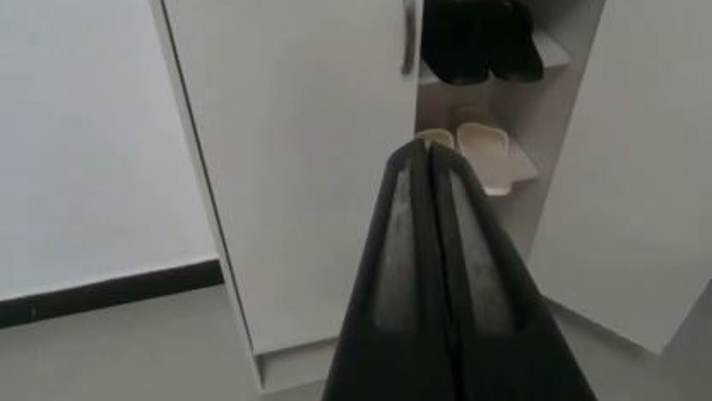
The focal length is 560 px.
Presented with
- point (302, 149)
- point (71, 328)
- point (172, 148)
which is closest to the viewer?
point (302, 149)

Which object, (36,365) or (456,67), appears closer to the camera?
(456,67)

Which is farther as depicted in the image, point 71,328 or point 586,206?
point 71,328

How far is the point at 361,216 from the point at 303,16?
0.813ft

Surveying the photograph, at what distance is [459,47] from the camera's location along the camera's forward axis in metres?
0.61

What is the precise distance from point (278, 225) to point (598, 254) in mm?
413

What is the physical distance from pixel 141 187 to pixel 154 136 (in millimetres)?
93

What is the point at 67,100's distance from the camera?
0.70 meters

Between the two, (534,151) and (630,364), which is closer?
(534,151)

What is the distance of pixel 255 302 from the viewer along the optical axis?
2.211 feet

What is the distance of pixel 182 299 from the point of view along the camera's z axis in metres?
0.97

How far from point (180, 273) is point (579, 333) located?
2.186 ft

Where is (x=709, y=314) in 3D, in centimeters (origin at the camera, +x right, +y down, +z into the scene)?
(61.1, 19.7, 94.8)

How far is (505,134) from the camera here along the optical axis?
2.467ft

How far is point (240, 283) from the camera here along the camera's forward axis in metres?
0.64

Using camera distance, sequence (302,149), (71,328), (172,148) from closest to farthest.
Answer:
(302,149)
(172,148)
(71,328)

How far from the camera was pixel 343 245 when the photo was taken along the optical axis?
2.128 feet

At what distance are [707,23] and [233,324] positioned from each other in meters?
0.77

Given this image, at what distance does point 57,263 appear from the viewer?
2.875ft

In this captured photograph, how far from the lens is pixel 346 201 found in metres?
0.60

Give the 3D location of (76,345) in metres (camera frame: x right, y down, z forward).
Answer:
(-0.439, 0.227, 0.910)

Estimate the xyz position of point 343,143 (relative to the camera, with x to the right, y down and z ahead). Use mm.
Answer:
(-12, -56, 545)

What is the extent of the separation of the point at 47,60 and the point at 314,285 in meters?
0.41
